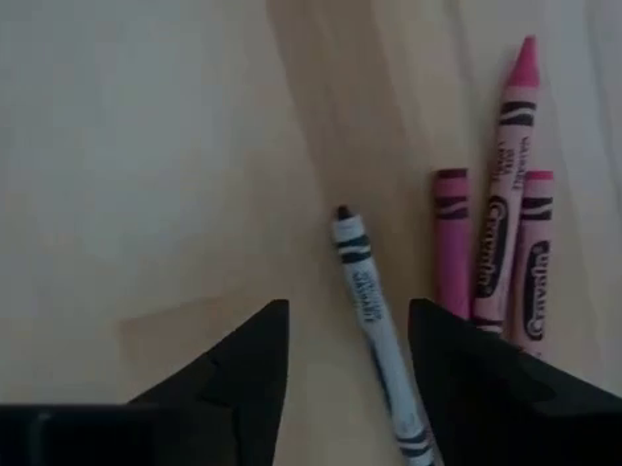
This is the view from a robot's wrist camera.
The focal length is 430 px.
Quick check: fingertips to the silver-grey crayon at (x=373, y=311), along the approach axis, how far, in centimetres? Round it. About 1 cm, forward only.
